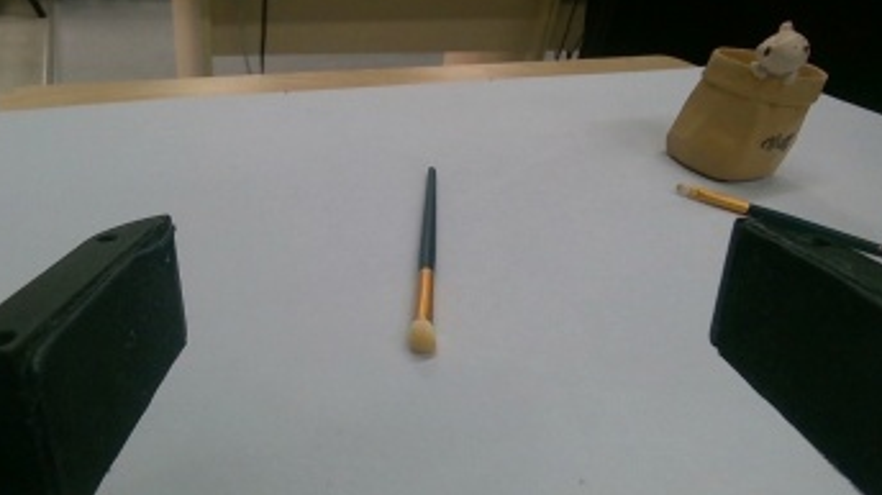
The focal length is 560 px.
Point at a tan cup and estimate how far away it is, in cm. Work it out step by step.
Position in the image: (734, 129)
Opposite edges: (698, 88), (793, 139)
Span in pixels = sqrt((793 - 698)^2 + (139 - 88)^2) = 108 px
Physical span: about 7.2 cm
Depth = focal length * physical span / span in pixels = 560 * 7.2 / 108 = 37.3 cm
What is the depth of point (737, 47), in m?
1.209
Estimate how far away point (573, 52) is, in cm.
194.2
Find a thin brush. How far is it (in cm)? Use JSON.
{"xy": [732, 203], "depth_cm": 35.7}
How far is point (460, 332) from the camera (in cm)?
23.5
